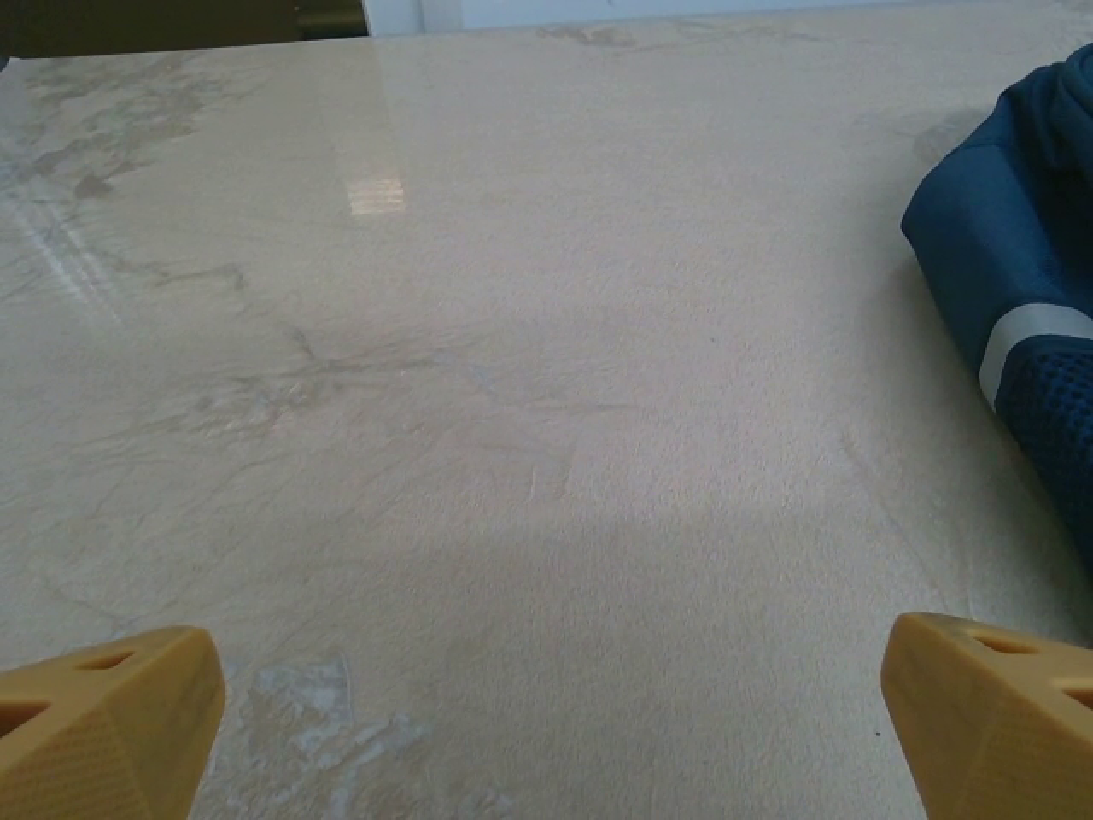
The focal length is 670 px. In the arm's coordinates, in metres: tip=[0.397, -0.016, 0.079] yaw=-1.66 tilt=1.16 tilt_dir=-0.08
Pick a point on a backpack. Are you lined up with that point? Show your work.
Backpack: at (1017, 257)
Spot straight below the gripper: (561, 767)
Offset right in the picture ≈ 0.131 m
Offset up in the picture ≈ 0.121 m
Picture right, in the arm's axes = (cos(yaw), sin(yaw)) = (cos(-1.66), sin(-1.66)) = (-0.089, -0.996)
Picture up, in the arm's axes = (-sin(yaw), cos(yaw)) = (0.996, -0.089)
Move = offset right × picture right + offset up × picture up = 0.131 × (-0.089, -0.996) + 0.121 × (0.996, -0.089) = (0.109, -0.141) m
Target = tip + move = (0.397, -0.016) + (0.109, -0.141) = (0.506, -0.157) m
Length of the move = √(0.109² + (-0.141)²) = 0.178 m
Lined up (within 0.02 m)? 0.178 ≥ 0.02, so no
